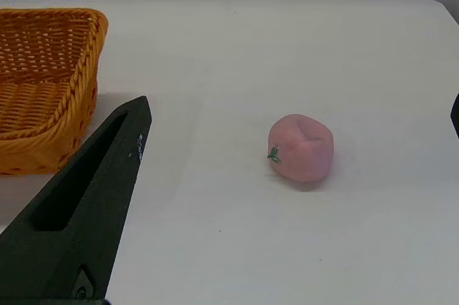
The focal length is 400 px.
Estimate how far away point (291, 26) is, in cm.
57.8
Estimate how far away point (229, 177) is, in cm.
34.1
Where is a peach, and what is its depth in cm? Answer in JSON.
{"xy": [301, 147], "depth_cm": 30.7}
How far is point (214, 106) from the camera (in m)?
0.423
